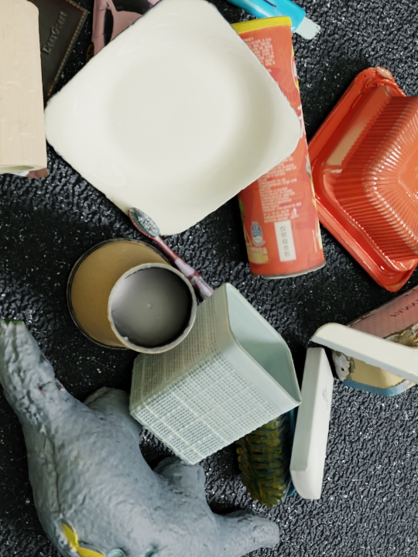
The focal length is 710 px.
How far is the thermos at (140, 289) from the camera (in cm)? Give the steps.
Edge pixels: (67, 296), (196, 296)
Real span parallel to the image plane ≈ 9.8 cm
Apparent span = 196 - 67 = 129 px
Distance = focal length × real span / apparent span = 710 × 9.8 / 129 = 53.9 cm
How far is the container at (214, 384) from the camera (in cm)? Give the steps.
Edge pixels: (151, 433), (274, 328)
Real span parallel to the image plane ≈ 13.1 cm
Apparent span = √((274 - 151)² + (433 - 328)²) = 162 px
Distance = focal length × real span / apparent span = 710 × 13.1 / 162 = 57.4 cm
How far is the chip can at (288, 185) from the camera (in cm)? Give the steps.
Edge pixels: (251, 19), (288, 276)
Real span parallel to the image plane ≈ 22.5 cm
Apparent span = √((288 - 251)² + (276 - 19)²) = 260 px
Distance = focal length × real span / apparent span = 710 × 22.5 / 260 = 61.4 cm
